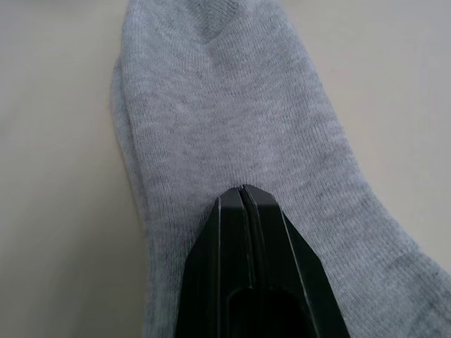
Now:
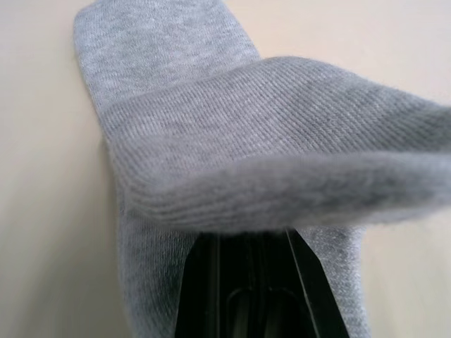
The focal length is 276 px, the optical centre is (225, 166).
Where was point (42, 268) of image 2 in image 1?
out of view
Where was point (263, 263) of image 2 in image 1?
on the gripper
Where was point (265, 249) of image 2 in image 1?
on the gripper
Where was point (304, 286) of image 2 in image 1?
on the gripper
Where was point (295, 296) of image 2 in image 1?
on the gripper
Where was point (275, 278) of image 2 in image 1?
on the gripper
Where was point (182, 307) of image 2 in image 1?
on the gripper
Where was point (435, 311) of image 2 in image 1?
out of view
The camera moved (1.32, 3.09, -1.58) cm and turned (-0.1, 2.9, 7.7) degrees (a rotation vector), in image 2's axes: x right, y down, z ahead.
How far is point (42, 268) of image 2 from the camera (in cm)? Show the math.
Same point in image 1: out of view, so can't triangulate
Depth by eye ≈ 8.9 cm
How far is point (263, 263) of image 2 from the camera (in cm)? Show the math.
Same point in image 1: it moves with the camera, so can't triangulate
Depth by eye ≈ 6.3 cm
